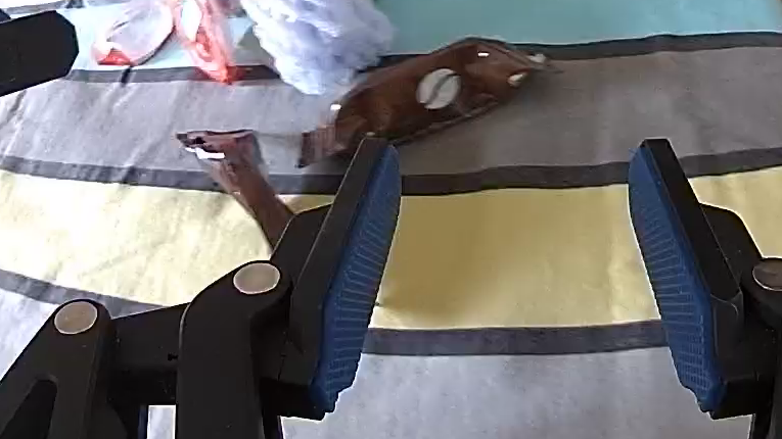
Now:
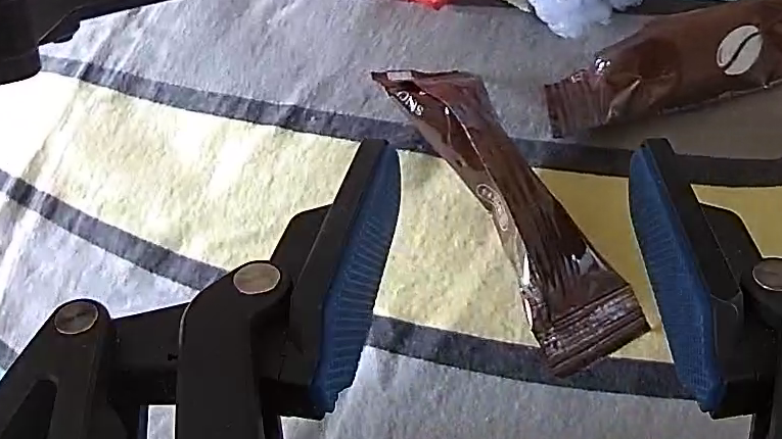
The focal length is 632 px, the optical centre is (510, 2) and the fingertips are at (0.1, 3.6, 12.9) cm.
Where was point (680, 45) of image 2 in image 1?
[387, 91]
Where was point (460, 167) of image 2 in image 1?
[240, 199]
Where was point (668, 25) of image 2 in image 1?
[378, 77]
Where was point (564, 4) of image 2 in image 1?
[302, 70]
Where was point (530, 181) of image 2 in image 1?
[267, 196]
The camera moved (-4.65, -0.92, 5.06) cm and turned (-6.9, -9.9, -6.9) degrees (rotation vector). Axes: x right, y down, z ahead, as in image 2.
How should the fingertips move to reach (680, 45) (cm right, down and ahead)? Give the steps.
Same point in image 1: (387, 91)
Lens distortion: small
Corrected for the turn = (387, 91) rotated by (6.9, 9.9, 6.9) degrees = (493, 5)
Shift in x = 493 - 680 = -187 px
Pixels from centre = 493 - 510 = -17 px
Depth = (focal length × move right - pixels from centre × move ahead) / shift = (632 × (-4.65) - (-17) × 5.06) / (-187) = (-2938.8 - (-86.02)) / (-187) = -2852.78 / (-187) = 15.3 cm
Right of the camera = (x - centre x) × depth / focal length = (680 - 510) × 15.3 / 632 = 4.1 cm
Down from the camera = (y - centre y) × depth / focal length = (45 - 2) × 15.3 / 632 = 1.0 cm
Offset = (right, down, depth) - fingertips = (4.1, 1.0, 15.3) - (0.1, 3.6, 12.9) = (4.0, -2.6, 2.4) cm
Between the fingers? no
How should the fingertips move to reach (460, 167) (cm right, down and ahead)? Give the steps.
Same point in image 1: (240, 199)
Lens distortion: too large to triangulate
Depth by eye ≈ 14.2 cm
Right of the camera = (x - centre x) × depth / focal length = (460 - 510) × 14.2 / 632 = -1.1 cm
Down from the camera = (y - centre y) × depth / focal length = (167 - 2) × 14.2 / 632 = 3.7 cm
Offset = (right, down, depth) - fingertips = (-1.1, 3.7, 14.2) - (0.1, 3.6, 12.9) = (-1.2, 0.1, 1.3) cm
Between the fingers? maybe
